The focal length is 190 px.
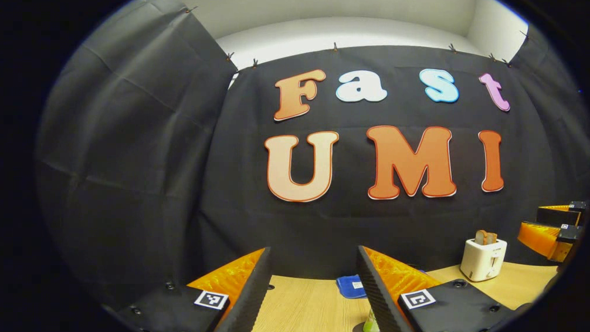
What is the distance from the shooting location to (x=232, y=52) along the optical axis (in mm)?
1278

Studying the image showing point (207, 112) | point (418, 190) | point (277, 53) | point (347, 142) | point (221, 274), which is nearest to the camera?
point (221, 274)

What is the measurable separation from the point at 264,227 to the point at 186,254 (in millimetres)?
368

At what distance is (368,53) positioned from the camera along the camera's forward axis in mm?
839

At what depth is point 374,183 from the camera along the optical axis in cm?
59.0

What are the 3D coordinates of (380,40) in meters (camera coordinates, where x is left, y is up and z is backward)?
(-0.577, 1.022, -0.940)

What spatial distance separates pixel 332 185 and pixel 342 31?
1.317 metres

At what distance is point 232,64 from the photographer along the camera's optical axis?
3.808 ft

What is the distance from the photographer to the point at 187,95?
0.746 m

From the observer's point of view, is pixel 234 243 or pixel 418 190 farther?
pixel 234 243

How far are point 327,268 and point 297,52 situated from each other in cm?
143.5

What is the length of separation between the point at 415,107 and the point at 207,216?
104.3 centimetres

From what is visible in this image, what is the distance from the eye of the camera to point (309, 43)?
1092 millimetres

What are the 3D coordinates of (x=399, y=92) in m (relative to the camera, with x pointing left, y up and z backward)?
(-0.451, 0.376, -0.677)

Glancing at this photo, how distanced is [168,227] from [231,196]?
310 millimetres

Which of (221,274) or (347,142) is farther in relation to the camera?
(347,142)

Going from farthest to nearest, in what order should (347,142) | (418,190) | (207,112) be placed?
1. (207,112)
2. (347,142)
3. (418,190)

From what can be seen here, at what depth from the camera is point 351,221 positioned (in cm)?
58.9

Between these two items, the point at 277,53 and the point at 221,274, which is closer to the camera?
the point at 221,274

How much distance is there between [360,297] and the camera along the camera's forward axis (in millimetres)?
426

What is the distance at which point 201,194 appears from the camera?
77.3 cm

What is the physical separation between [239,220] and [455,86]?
121.8cm

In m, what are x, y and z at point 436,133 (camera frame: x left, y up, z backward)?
(-0.530, 0.145, -0.551)
